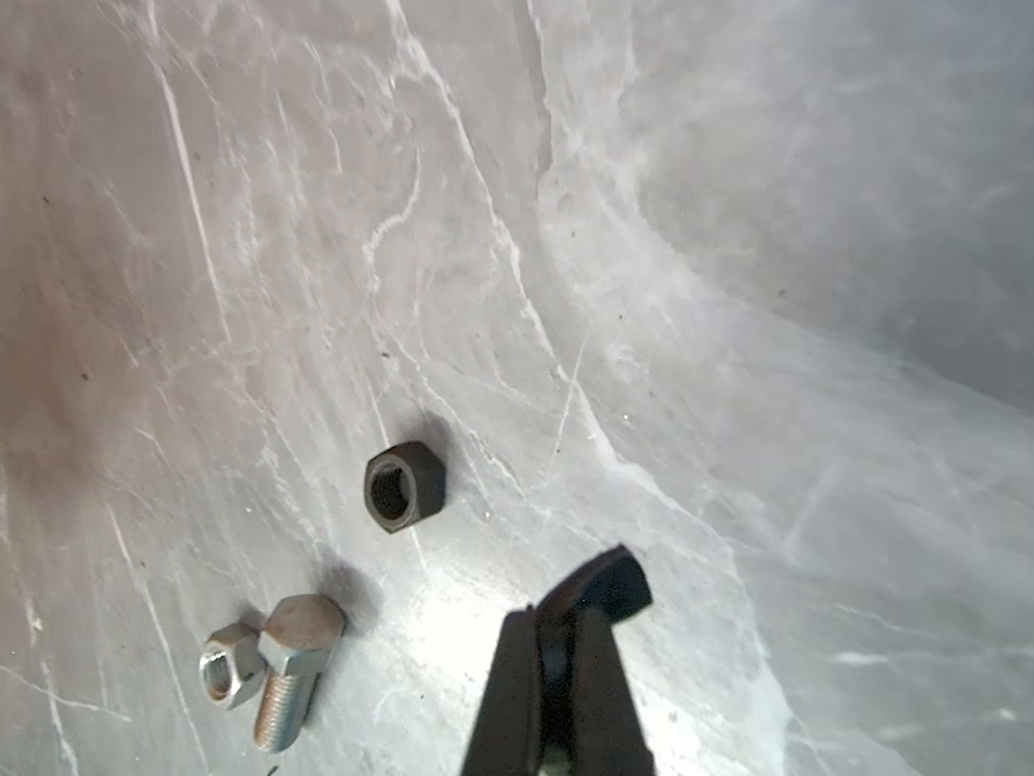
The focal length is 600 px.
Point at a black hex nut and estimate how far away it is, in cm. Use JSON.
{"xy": [402, 475], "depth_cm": 20.0}
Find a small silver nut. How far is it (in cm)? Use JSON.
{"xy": [231, 663], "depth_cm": 22.1}
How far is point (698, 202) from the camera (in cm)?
16.2
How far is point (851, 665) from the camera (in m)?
0.140
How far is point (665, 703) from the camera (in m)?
0.159
